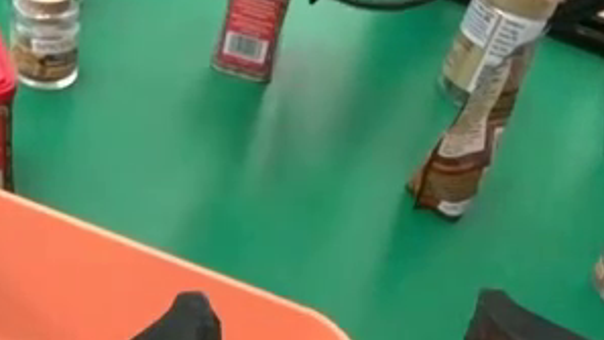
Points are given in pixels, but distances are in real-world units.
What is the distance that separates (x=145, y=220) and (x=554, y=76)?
1.536 feet

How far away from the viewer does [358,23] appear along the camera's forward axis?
630 mm

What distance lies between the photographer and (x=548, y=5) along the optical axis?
50.5 centimetres

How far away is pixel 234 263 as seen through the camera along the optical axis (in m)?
0.35

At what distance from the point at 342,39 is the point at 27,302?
1.317 ft

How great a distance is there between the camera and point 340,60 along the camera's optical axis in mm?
563

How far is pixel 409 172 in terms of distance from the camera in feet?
1.53

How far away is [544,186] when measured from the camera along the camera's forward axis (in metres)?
0.50

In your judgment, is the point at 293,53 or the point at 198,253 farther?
the point at 293,53

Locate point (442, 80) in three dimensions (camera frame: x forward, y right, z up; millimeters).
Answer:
(571, 119, 75)

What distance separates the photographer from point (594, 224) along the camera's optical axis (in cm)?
48.1

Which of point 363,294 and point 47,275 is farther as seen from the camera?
point 363,294

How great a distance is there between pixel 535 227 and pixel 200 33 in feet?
0.97

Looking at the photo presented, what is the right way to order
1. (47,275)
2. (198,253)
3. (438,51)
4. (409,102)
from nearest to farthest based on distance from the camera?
(47,275) → (198,253) → (409,102) → (438,51)

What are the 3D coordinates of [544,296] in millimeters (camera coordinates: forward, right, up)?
(403, 148, -78)

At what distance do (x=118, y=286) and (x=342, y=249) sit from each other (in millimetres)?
164

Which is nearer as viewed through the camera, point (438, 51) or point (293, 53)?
point (293, 53)

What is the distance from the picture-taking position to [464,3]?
0.73m

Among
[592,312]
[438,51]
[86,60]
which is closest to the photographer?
[592,312]

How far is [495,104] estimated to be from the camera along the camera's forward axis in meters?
0.41

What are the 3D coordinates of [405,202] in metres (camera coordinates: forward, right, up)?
(0.437, 0.068, -0.022)

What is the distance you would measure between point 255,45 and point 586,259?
10.73 inches

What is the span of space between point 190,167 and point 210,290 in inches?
6.65
